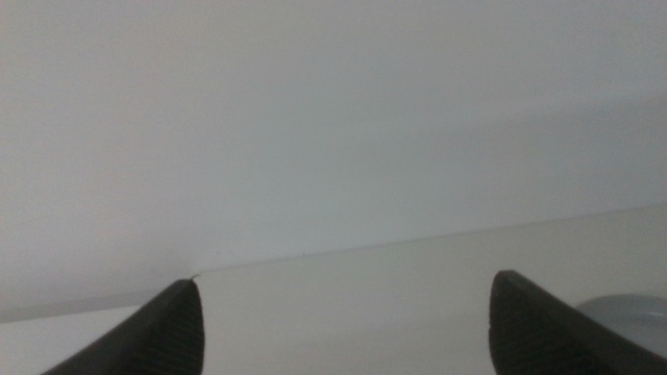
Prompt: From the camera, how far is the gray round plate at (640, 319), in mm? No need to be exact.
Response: About 518 mm

